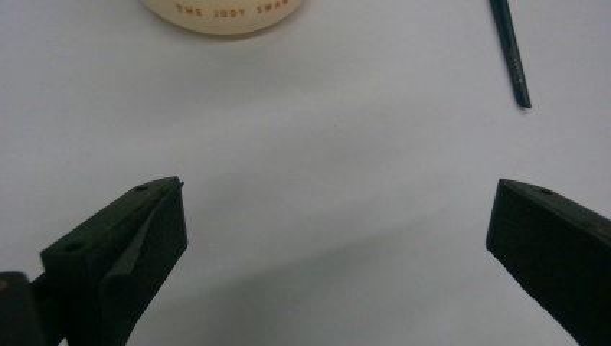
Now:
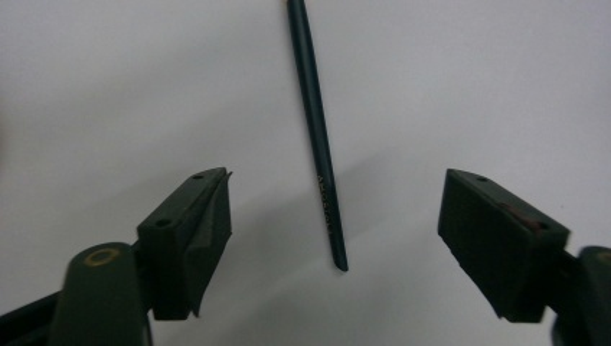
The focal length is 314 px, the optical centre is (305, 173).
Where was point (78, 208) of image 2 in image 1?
[349, 34]
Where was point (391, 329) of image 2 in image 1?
[564, 158]
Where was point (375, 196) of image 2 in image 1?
[543, 73]
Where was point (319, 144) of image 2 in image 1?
[504, 33]
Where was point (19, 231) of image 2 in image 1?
[314, 37]
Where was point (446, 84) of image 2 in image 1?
[589, 22]
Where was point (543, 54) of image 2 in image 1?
out of view
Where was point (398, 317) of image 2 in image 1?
[569, 151]
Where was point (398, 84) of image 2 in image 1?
[554, 16]
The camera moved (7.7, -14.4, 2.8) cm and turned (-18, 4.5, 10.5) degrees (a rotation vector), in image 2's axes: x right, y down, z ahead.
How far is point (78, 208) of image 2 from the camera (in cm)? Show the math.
Same point in image 1: (349, 34)
Lens distortion: small
Without the rotation = (349, 34) rotated by (18, -4.5, -10.5) degrees = (289, -112)
Disparity in y = -112 − 208 = -320 px
Pixels from centre = -112 − 173 = -285 px
Depth = (focal length × move down − pixels from centre × move ahead) / disparity = (314 × (-14.4) − (-285) × 2.8) / (-320) = (-4521.6 − (-798)) / (-320) = -3723.6 / (-320) = 11.6 cm
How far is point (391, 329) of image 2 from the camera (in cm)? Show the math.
Same point in image 1: (564, 158)
Lens distortion: small
Without the rotation = (564, 158) rotated by (18, -4.5, -10.5) degrees = (529, 11)
Disparity in y = 11 − 329 = -318 px
Pixels from centre = 11 − 173 = -162 px
Depth = (focal length × move down − pixels from centre × move ahead) / disparity = (314 × (-14.4) − (-162) × 2.8) / (-318) = (-4521.6 − (-453.6)) / (-318) = -4068 / (-318) = 12.8 cm
